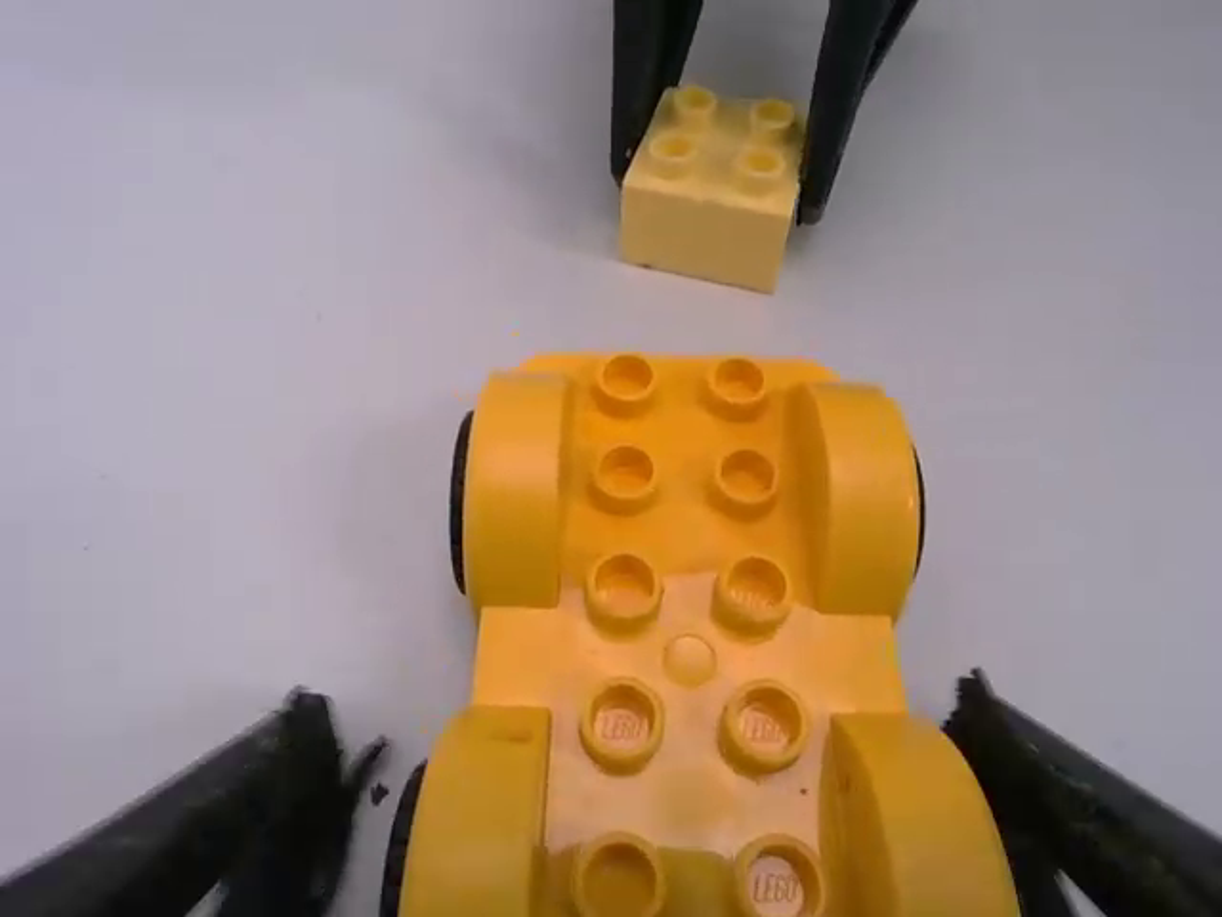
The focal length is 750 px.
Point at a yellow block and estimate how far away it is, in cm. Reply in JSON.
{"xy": [711, 182], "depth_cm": 14.2}
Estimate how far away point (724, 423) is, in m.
0.109
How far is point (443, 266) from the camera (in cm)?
15.4
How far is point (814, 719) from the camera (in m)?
0.084
